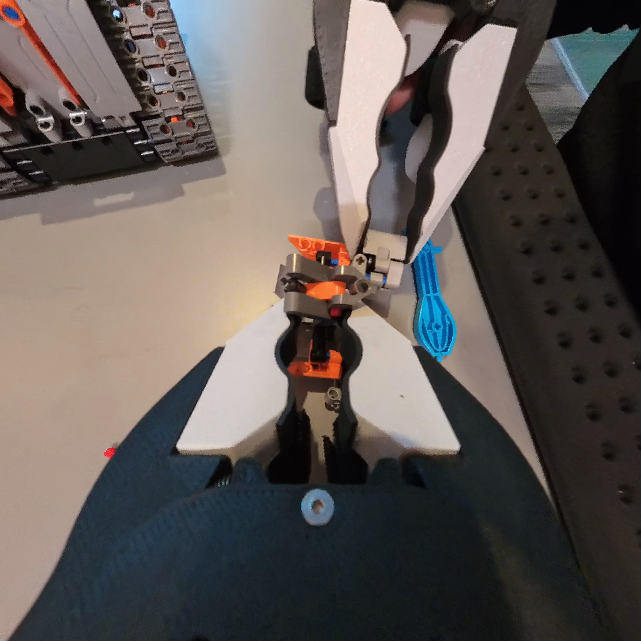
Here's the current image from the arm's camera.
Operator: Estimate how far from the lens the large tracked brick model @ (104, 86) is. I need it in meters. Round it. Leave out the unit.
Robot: 0.14
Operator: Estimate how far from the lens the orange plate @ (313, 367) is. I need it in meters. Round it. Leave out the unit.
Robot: 0.15
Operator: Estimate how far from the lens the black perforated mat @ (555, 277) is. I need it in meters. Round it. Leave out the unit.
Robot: 0.18
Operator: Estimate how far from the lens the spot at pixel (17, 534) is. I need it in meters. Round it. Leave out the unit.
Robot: 0.13
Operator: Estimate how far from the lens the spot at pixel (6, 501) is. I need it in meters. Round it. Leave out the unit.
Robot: 0.14
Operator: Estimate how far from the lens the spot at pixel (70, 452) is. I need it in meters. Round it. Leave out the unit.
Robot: 0.14
